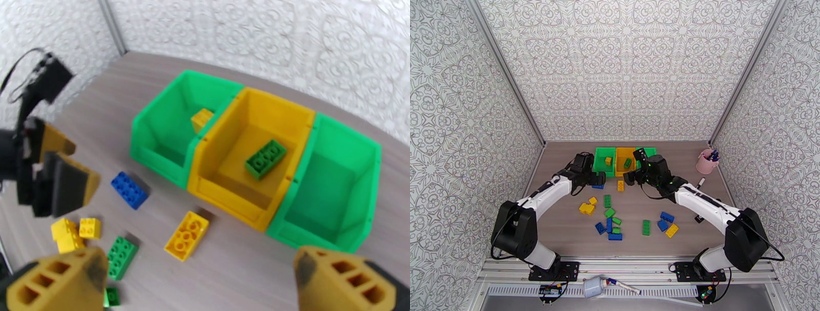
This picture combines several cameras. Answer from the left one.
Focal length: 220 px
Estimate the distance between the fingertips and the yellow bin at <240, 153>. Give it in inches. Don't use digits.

Eleven inches

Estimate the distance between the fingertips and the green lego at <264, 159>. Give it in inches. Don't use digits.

Ten inches

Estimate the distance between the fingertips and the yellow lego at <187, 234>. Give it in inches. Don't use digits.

Eight inches

